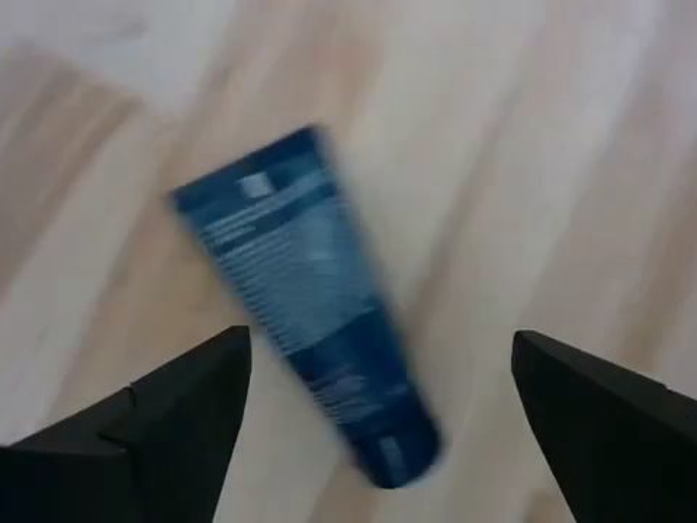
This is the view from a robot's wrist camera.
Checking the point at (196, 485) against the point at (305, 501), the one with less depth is the point at (196, 485).
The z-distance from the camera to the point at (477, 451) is 199 millimetres.
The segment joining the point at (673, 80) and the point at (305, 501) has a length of 241 millimetres.
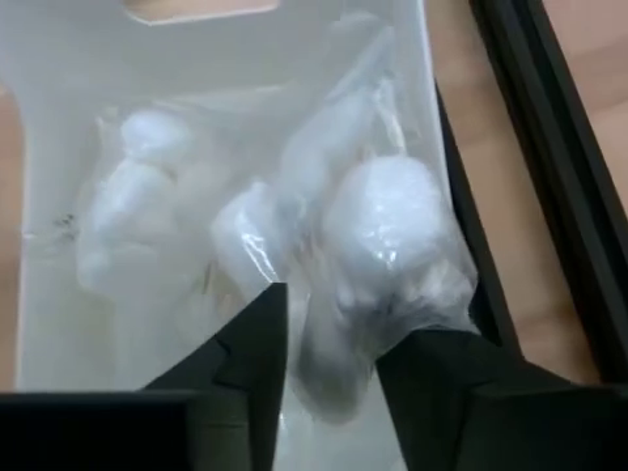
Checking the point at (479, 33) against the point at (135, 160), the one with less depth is the point at (135, 160).
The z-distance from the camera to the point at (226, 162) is 190 millimetres.
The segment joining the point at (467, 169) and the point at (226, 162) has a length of 110 millimetres.
